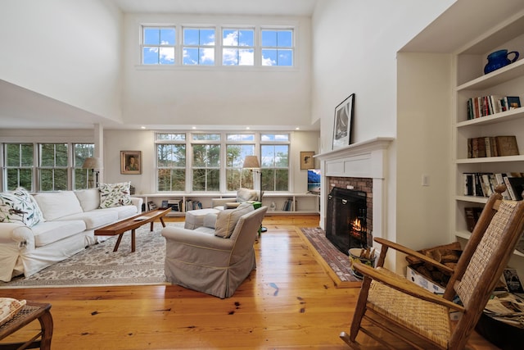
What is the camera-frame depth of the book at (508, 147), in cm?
169.9
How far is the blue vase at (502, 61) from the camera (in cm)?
167.4
